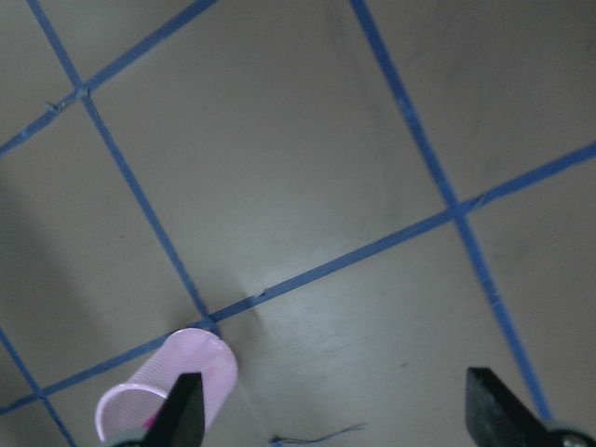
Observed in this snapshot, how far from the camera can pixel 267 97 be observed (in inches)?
14.03

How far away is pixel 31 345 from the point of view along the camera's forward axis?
480mm

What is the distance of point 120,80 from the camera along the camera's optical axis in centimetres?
37.9

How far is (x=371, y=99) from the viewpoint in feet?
1.115

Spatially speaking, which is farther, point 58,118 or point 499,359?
point 58,118

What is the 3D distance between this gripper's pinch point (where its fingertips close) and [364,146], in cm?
22.8

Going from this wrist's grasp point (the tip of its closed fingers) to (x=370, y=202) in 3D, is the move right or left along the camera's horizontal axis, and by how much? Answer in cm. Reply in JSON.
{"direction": "right", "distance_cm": 4.7}

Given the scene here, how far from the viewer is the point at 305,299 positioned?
395 millimetres

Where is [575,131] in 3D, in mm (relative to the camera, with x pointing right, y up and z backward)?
(202, 67, -316)

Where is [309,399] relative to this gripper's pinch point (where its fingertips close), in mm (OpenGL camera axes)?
(-2, -114, -261)

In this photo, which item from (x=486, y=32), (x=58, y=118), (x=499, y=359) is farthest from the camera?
(x=58, y=118)

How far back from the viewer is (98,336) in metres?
0.456

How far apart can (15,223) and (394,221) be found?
0.379 meters

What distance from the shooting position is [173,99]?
374mm

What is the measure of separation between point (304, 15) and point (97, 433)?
49.0 cm

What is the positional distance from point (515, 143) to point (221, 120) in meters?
0.235

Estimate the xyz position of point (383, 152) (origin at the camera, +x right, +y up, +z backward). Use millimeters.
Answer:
(67, 57, -348)

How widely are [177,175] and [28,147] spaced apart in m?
0.156

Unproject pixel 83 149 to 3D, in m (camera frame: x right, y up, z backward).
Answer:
(-0.202, 0.069, -0.404)

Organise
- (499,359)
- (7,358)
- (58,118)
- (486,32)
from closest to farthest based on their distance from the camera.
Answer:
(486,32) → (499,359) → (58,118) → (7,358)

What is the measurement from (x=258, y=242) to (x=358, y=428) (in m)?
0.206

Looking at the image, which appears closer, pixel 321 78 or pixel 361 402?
pixel 321 78

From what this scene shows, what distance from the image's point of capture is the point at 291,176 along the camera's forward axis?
1.212ft

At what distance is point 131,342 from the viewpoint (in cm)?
44.9

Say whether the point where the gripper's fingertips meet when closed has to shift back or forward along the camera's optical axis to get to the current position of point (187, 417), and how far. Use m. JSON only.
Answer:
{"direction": "back", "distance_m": 0.034}

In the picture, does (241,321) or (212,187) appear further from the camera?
(241,321)

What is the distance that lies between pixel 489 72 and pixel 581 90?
6.5cm
